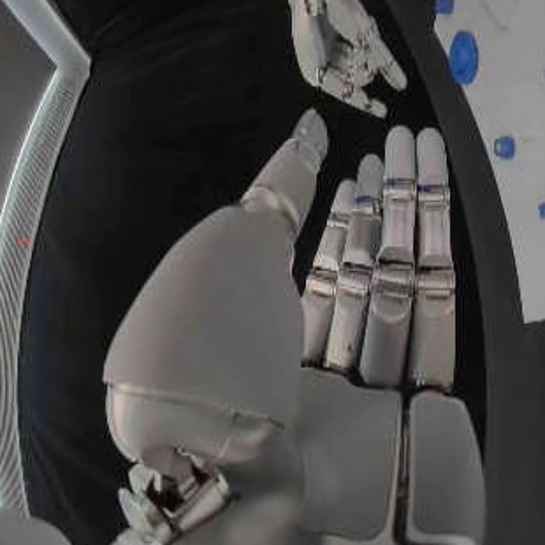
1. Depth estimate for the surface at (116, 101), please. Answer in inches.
The depth is 37.9 in.
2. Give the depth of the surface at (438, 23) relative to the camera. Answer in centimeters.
Roughly 22.9 cm.
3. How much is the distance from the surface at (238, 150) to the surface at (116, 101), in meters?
Approximately 0.828 m.
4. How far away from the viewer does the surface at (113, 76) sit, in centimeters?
About 103.0 cm.
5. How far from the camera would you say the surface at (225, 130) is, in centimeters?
Maybe 77.7 cm.
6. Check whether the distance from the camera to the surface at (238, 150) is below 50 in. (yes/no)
yes
